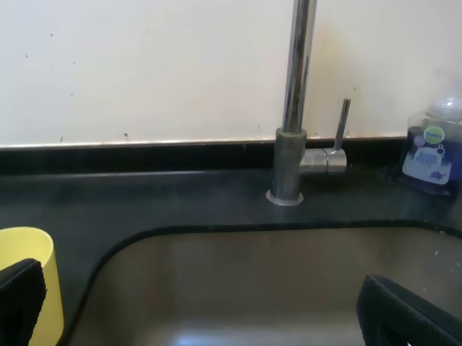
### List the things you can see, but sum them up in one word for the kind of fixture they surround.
Sink

### Looking at the image, how far left or right of the fingertips is the soap bottle at [440, 143]? (in centimetres) A rough figure will do. Say it as you would aloud.
twenty-five centimetres right

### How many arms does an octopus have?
An octopus has eight arms.

### What's the camera depth reading for the soap bottle at [440, 143]? (in centimetres) A rough figure will do. Say it as you would aloud.
thirty-six centimetres

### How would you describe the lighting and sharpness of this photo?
Dim counter, bright wall, slightly soft

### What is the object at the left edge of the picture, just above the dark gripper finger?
It is a yellow cup-like container.

